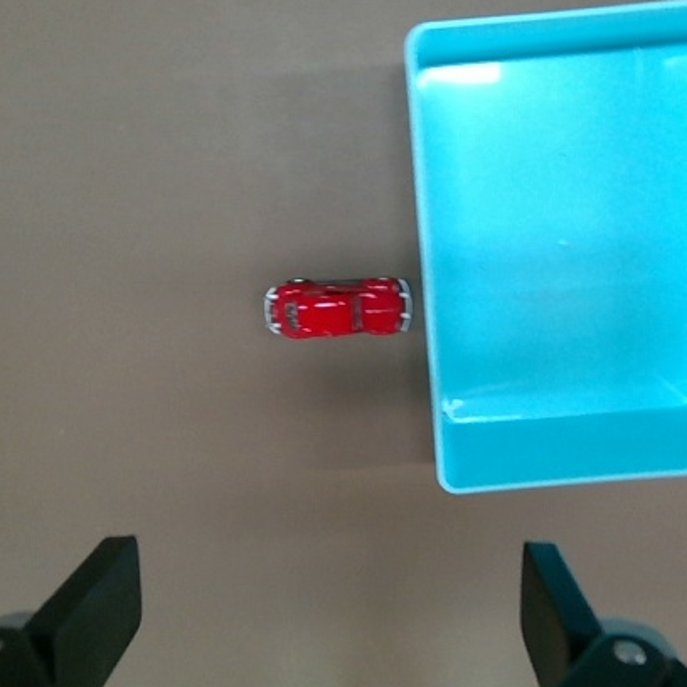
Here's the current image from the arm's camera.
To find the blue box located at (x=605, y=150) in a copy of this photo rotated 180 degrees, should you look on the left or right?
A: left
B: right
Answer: A: left
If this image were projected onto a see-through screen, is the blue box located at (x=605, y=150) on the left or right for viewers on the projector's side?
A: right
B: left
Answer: A: right
